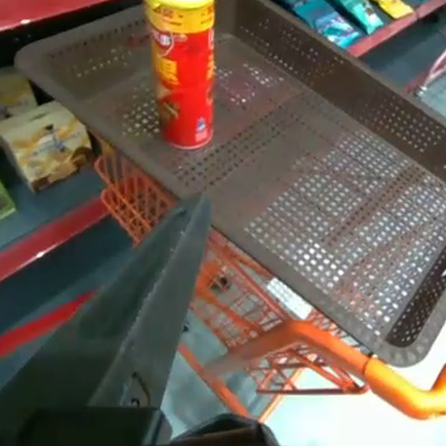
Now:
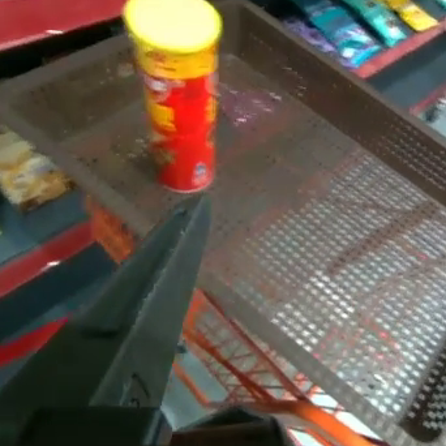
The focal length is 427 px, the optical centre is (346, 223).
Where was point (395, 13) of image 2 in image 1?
[373, 2]
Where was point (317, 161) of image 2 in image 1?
[311, 124]
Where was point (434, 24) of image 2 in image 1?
[410, 11]
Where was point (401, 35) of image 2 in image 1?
[379, 22]
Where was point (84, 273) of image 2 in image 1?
[88, 258]
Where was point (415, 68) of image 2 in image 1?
[394, 58]
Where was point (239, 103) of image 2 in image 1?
[237, 76]
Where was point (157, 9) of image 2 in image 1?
out of view
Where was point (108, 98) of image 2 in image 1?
[120, 71]
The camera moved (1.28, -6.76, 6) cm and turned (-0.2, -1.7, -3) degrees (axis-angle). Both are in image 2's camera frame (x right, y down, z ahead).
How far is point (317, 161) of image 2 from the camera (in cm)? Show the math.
In image 1: (311, 124)
Lens distortion: small
Corrected for the turn = (311, 124) rotated by (0.2, 1.7, 3) degrees = (329, 121)
Parallax in y = 121 - 161 = -40 px
Pixels from centre = 121 - 223 = -102 px
Depth = (focal length · move down - pixels from centre · move ahead) / parallax = (427 · (-6.76) - (-102) · 6) / (-40) = (-2886.52 - (-612)) / (-40) = -2274.52 / (-40) = 56.9 cm
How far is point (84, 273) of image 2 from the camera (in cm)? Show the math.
In image 1: (88, 258)
Lens distortion: small
Corrected for the turn = (88, 258) rotated by (0.2, 1.7, 3) degrees = (104, 243)
Parallax in y = 243 - 273 = -30 px
Pixels from centre = 243 - 223 = 20 px
Depth = (focal length · move down - pixels from centre · move ahead) / parallax = (427 · (-6.76) - 20 · 6) / (-30) = (-2886.52 - 120) / (-30) = -3006.52 / (-30) = 100.2 cm
